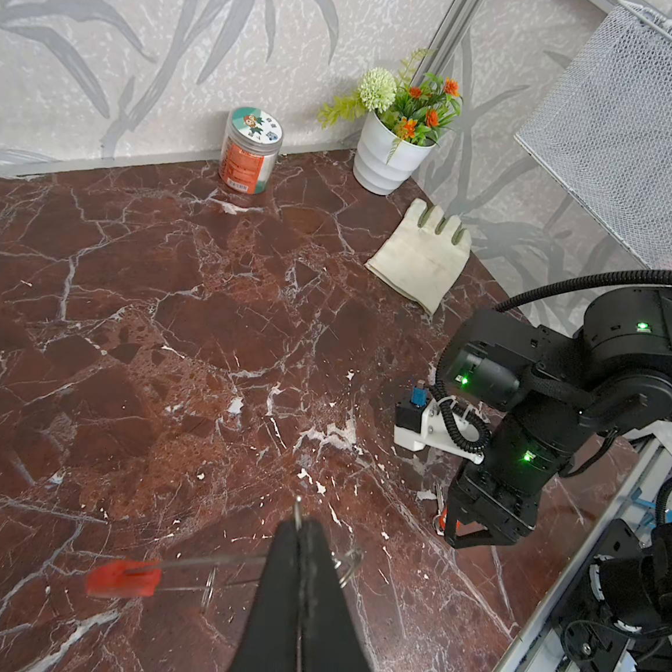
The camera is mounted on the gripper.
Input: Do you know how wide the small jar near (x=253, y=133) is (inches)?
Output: The width of the small jar near (x=253, y=133) is 3.2 in.
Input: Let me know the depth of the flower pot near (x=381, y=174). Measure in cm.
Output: From where the picture was taken, the flower pot near (x=381, y=174) is about 70.6 cm away.
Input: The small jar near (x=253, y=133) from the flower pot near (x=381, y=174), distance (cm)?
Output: The straight-line distance between the small jar near (x=253, y=133) and the flower pot near (x=381, y=174) is 25.9 cm.
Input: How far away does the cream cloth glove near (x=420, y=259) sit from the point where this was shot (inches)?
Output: The cream cloth glove near (x=420, y=259) lies at roughly 26.6 in from the camera.
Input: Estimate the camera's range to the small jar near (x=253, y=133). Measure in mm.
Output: From the viewpoint of this photo, the small jar near (x=253, y=133) is 559 mm away.
